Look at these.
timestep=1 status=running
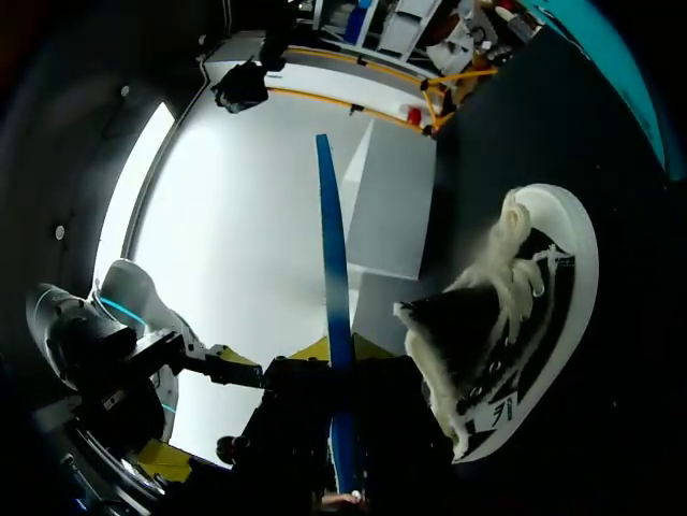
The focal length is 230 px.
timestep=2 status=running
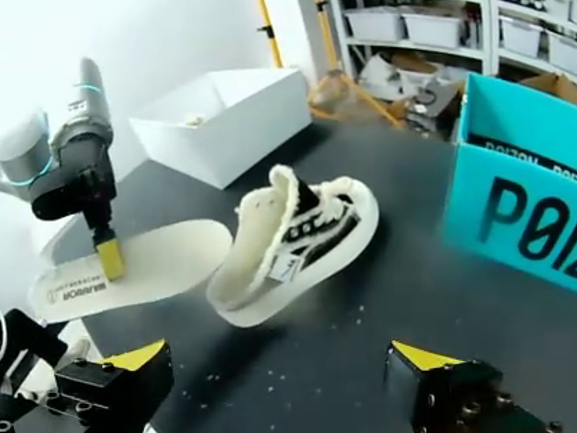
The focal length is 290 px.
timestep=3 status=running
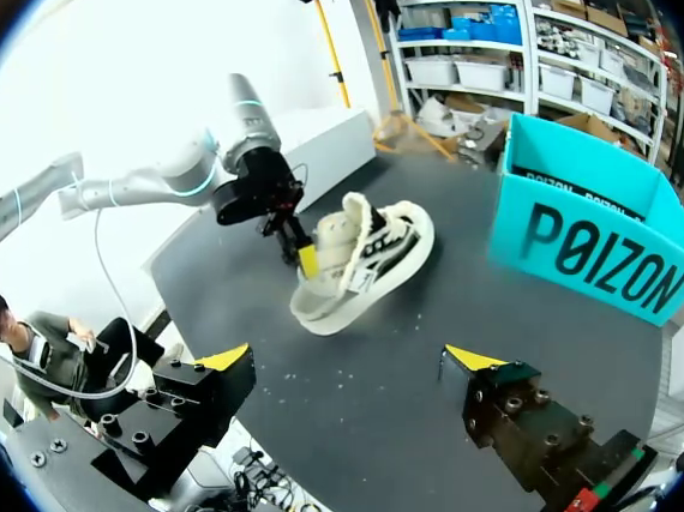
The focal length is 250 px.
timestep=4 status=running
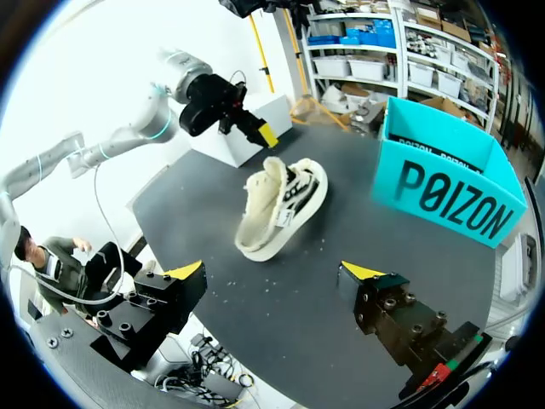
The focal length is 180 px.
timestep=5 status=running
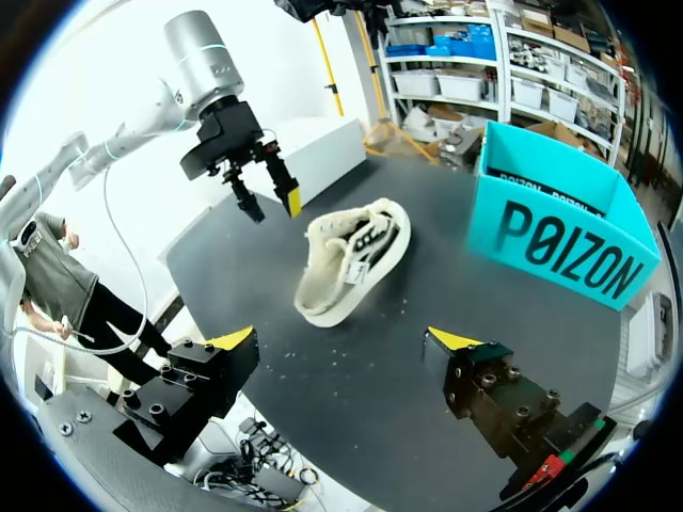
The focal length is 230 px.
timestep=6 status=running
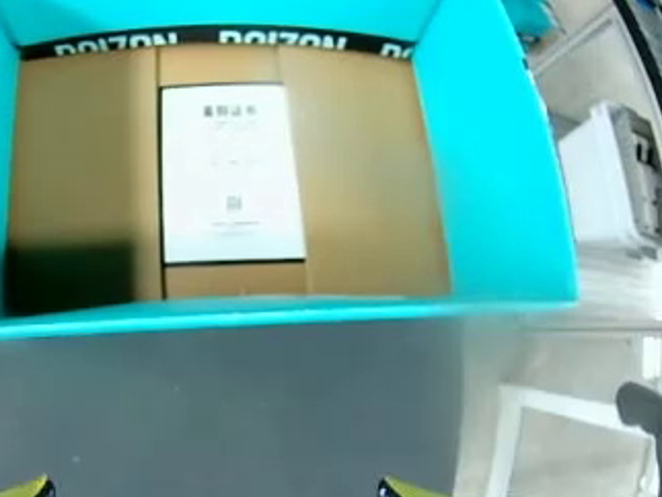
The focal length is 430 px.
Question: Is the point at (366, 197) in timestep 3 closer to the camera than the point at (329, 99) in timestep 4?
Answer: yes

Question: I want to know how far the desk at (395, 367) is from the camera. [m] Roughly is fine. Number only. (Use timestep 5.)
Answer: 0.3

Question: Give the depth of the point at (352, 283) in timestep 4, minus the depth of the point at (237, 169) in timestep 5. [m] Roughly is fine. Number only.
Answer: -0.2

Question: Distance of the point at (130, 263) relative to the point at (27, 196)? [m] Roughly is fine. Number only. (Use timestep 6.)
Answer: 0.1

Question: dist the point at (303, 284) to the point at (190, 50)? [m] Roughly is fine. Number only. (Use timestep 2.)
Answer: 1.7

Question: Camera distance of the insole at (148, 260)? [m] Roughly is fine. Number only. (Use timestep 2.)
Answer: 0.3

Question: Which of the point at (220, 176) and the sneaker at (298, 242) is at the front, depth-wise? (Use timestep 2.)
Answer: sneaker at (298, 242)

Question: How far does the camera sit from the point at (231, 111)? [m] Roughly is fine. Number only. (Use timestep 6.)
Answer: 0.4

